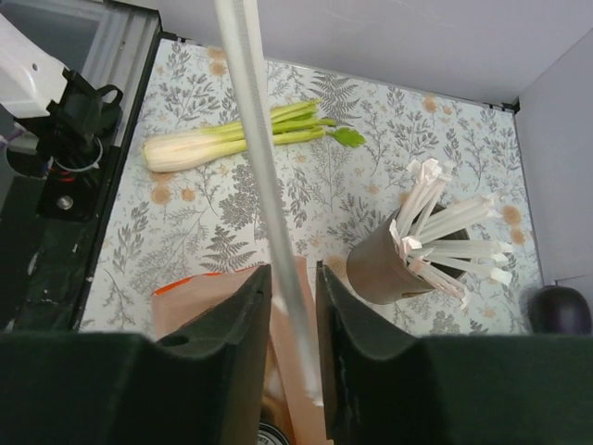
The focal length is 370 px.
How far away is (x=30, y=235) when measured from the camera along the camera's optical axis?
48.5cm

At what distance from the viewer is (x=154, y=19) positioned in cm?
64.9

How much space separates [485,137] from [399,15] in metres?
0.287

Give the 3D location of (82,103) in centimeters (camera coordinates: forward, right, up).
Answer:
(42.9, -25.6, 14.7)

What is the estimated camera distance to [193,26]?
2.145ft

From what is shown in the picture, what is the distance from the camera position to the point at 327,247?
0.564 meters

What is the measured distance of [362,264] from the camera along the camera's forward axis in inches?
19.81

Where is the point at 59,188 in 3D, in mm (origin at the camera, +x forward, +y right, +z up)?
(509, -335, 54)

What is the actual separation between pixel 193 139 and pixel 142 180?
98 millimetres

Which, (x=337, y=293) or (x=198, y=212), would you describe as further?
(x=198, y=212)

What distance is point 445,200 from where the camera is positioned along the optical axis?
25.18 inches

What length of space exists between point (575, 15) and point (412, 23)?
10.32 inches

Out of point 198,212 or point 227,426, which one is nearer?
point 227,426

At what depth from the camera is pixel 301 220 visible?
22.49 inches

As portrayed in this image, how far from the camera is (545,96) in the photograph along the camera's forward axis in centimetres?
69.3

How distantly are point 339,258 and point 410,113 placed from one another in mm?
332

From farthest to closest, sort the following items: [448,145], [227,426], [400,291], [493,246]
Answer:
[448,145], [400,291], [493,246], [227,426]
